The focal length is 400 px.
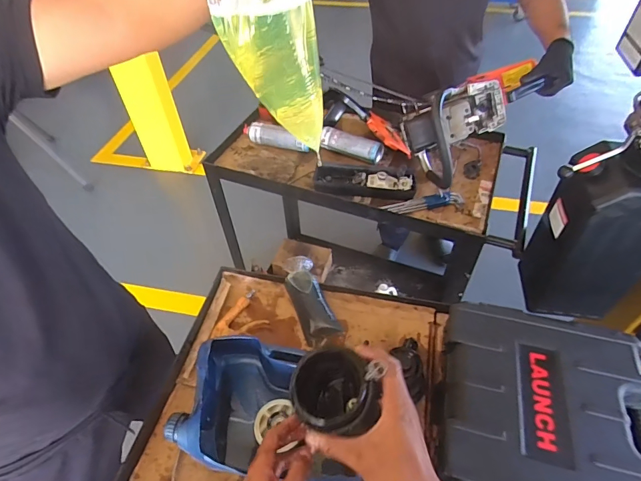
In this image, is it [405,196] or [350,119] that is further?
[350,119]

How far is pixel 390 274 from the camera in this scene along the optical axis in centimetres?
184.6

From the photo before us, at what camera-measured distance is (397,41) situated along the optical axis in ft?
3.912

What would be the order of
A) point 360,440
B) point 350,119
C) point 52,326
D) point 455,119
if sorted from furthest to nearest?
1. point 350,119
2. point 455,119
3. point 52,326
4. point 360,440

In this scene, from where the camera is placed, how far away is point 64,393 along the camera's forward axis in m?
0.584

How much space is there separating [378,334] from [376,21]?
3.128ft

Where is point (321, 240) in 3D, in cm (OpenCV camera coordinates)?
(0.5, -0.2, 196.8)

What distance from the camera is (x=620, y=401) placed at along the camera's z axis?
59.4cm

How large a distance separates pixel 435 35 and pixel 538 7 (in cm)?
27.6

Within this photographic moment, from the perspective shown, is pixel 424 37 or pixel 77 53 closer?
pixel 77 53

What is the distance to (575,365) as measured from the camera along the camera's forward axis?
0.629 metres

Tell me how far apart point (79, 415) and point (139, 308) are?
0.238m

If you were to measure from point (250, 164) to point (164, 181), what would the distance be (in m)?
1.666

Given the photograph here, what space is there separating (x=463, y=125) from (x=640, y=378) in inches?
24.61

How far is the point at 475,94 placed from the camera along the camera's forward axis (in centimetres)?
100.1

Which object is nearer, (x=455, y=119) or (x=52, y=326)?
(x=52, y=326)

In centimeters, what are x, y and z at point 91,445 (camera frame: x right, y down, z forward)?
(-40.2, 35.8, 69.4)

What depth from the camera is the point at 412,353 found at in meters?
0.723

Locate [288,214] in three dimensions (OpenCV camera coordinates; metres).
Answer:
(-0.154, -0.125, 1.922)

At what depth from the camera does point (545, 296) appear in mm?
999

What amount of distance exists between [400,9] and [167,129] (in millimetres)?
1612

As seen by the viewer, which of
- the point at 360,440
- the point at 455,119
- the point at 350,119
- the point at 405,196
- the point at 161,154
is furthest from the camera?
the point at 161,154

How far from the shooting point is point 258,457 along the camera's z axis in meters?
0.471
